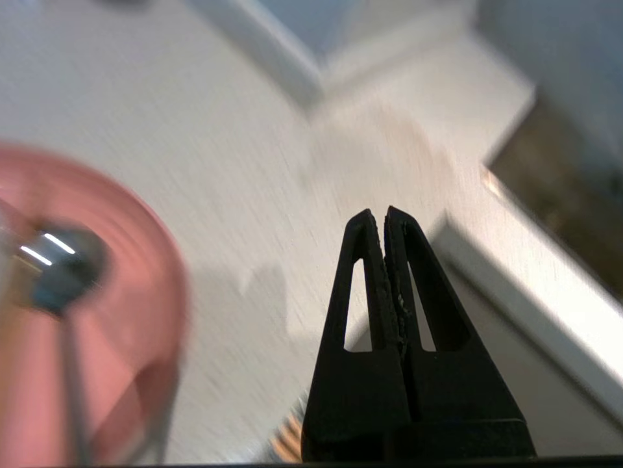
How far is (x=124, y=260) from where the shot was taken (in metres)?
0.26

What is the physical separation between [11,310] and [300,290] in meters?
0.16

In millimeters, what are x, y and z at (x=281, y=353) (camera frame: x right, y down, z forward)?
(-19, 77, 276)

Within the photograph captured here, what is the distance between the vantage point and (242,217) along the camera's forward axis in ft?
1.07

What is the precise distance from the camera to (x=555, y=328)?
15.71 inches

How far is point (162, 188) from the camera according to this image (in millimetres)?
314

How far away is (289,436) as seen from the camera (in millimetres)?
249

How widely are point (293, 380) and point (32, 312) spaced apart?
0.482ft

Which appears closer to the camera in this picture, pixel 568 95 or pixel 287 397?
pixel 287 397

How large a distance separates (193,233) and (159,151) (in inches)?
2.96

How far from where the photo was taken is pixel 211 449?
0.23m

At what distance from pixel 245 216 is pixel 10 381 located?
0.17 meters

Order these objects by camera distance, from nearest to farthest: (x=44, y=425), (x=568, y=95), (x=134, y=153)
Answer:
(x=44, y=425) → (x=134, y=153) → (x=568, y=95)

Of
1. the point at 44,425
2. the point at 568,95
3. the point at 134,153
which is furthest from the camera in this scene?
the point at 568,95

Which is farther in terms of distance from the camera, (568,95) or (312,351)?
(568,95)

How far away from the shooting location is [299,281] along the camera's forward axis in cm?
31.2

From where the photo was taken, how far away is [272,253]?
31.7cm

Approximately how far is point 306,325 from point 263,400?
5.8 cm

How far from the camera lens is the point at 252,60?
42.6 cm

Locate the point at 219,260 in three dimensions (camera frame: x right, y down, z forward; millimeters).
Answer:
(-63, 19, 298)

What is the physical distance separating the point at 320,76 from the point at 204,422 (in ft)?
0.98

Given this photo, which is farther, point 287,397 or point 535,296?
point 535,296

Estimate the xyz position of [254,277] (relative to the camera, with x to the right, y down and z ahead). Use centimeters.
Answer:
(-3.9, 3.0, 30.1)
